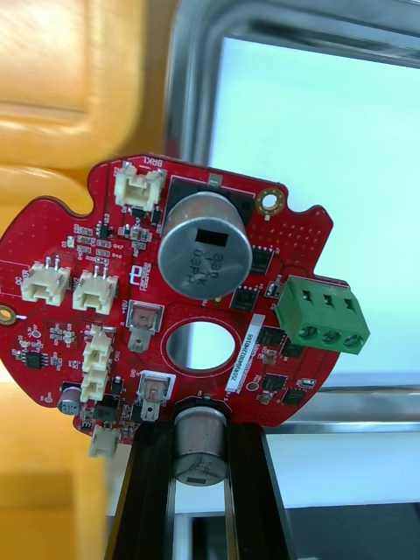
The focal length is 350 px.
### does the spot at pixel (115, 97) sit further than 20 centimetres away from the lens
No.

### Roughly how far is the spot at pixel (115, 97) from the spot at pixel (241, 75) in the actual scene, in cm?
8.6

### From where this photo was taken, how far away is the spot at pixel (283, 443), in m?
0.283

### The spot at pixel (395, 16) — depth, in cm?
15.8

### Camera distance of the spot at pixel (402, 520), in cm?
34.7

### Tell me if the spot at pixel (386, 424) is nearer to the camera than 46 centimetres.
Yes.

